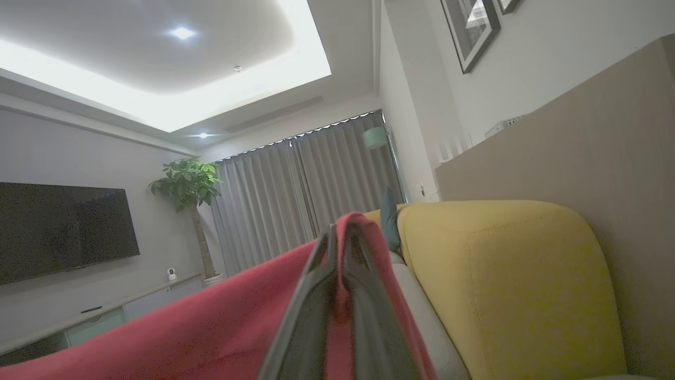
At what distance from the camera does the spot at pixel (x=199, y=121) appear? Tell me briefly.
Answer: About 3.4 metres from the camera.
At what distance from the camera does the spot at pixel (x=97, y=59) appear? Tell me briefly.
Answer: About 2.2 metres from the camera.
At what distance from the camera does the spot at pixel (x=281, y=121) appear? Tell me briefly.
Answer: About 4.0 metres from the camera.
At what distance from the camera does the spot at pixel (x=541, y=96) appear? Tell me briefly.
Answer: About 1.0 metres from the camera.
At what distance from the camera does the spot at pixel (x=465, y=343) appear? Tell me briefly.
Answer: About 0.6 metres from the camera.
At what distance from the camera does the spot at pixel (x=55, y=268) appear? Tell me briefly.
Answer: About 1.9 metres from the camera.
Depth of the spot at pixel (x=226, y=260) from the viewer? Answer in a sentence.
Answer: Its depth is about 4.2 metres.
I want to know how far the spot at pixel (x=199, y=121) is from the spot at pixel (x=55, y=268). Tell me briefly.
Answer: Estimated: 2.2 metres.
